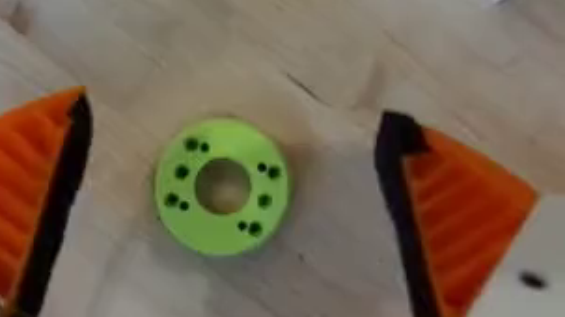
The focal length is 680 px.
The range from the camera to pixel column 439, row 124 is 48.0 centimeters.
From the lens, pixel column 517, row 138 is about 48.6 centimeters away.
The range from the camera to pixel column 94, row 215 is 45.8 centimeters.
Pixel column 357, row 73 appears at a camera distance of 47.6 centimeters.
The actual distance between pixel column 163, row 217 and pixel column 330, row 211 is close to 11.3 centimeters.
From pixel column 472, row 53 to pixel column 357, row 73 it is 8.2 centimeters.
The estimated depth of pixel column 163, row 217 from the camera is 44.4 centimeters.
